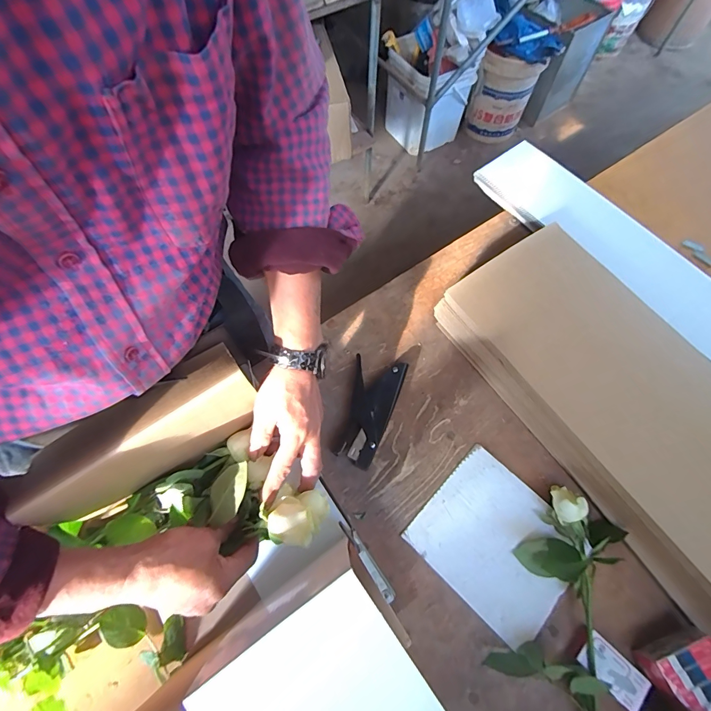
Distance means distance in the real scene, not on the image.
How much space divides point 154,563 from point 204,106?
1.142ft

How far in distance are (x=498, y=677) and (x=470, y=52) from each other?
1680mm

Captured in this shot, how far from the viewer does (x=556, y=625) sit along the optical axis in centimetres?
42.8

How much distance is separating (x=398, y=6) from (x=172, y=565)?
90.28 inches

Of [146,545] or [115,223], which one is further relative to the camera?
[146,545]

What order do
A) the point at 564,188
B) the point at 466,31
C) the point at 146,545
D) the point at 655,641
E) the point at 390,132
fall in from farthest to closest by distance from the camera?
the point at 390,132, the point at 466,31, the point at 564,188, the point at 655,641, the point at 146,545

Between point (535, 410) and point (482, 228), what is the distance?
1.097 ft

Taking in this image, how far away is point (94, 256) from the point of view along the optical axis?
0.780 feet

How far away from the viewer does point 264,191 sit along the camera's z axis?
344 mm

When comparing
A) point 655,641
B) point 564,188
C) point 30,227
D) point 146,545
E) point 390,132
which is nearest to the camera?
point 30,227

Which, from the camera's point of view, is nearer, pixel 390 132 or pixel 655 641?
pixel 655 641

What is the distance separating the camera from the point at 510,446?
0.507 metres

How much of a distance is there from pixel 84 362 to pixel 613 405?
1.713 feet

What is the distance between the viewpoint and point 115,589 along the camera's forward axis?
30.4 centimetres

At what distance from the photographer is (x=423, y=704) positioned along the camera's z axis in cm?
23.8

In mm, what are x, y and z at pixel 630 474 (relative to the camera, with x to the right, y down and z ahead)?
(306, 132, 413)

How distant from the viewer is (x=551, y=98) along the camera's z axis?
62.08 inches

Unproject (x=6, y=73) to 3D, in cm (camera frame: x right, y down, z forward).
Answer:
(-12.9, -10.4, 13.8)

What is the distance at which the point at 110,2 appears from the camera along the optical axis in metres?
0.153

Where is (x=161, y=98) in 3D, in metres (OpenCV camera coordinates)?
(-0.101, -0.134, 0.194)

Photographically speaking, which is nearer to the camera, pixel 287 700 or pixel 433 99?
pixel 287 700

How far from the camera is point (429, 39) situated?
4.537ft

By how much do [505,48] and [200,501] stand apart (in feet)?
5.887
